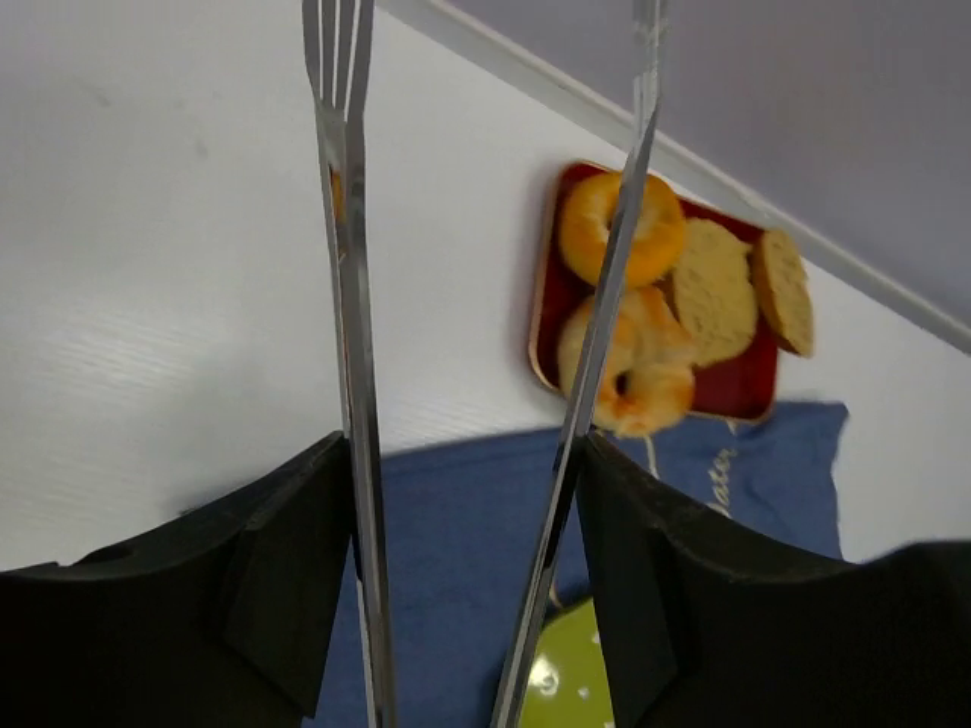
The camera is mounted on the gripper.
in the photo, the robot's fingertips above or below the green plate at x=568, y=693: above
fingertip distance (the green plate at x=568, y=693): 34.4 cm
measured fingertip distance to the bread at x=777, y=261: 41.3 cm
